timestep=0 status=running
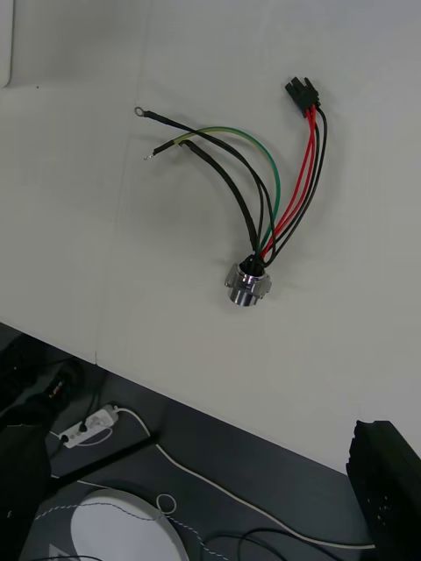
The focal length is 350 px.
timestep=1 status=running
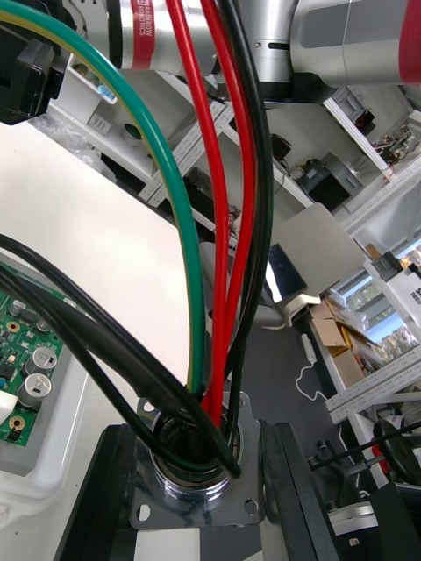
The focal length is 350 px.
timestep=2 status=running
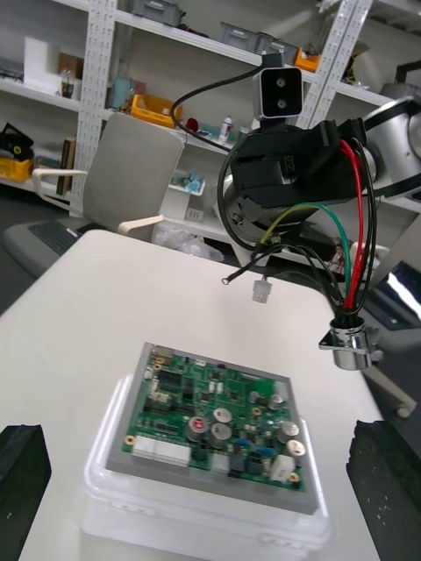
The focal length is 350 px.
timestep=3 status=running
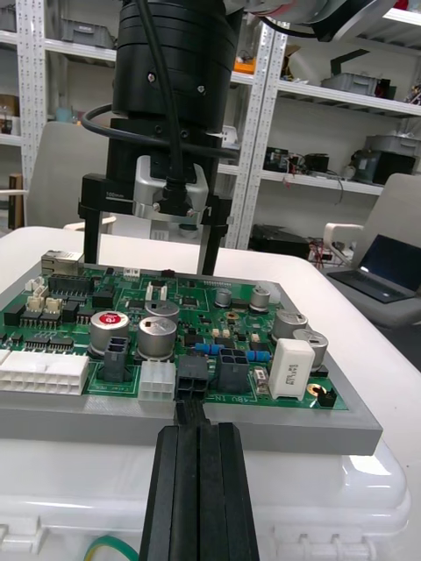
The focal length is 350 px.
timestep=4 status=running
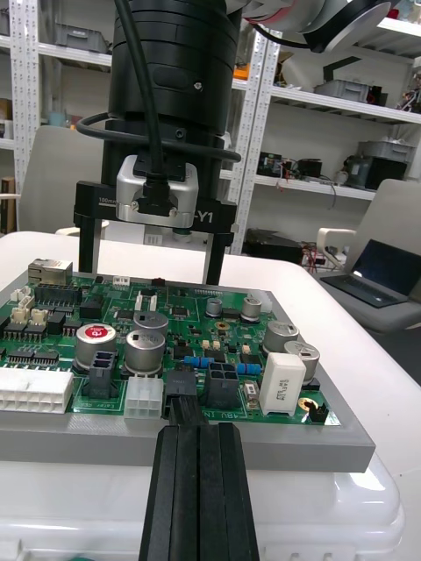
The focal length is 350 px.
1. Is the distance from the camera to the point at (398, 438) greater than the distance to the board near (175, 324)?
yes
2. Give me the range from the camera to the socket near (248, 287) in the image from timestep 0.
26.3 cm
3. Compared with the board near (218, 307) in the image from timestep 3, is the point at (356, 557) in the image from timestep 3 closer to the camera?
yes
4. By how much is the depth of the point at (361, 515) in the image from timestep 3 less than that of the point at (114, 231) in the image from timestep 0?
16.0 cm
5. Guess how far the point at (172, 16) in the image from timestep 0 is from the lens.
26.1 cm
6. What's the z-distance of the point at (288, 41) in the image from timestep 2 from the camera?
255.6 cm
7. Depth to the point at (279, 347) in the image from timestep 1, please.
253.0 cm
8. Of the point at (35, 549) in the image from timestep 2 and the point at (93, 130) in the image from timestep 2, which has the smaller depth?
the point at (35, 549) in the image from timestep 2
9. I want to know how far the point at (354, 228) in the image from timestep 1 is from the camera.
253.3 cm
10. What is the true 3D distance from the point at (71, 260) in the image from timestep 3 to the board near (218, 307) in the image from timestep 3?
11.0 cm
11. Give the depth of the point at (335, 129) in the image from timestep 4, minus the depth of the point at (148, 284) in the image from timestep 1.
197.3 cm
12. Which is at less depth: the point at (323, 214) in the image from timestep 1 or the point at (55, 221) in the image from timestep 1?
the point at (55, 221) in the image from timestep 1
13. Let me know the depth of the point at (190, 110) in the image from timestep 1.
259.1 cm
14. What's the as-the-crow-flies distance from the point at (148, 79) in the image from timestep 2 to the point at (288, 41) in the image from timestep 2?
109.2 cm
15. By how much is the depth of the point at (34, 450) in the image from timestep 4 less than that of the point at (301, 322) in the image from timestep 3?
6.7 cm
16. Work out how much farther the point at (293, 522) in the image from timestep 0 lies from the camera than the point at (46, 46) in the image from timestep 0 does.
86.5 cm
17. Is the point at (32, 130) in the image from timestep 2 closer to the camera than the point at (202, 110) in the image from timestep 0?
no
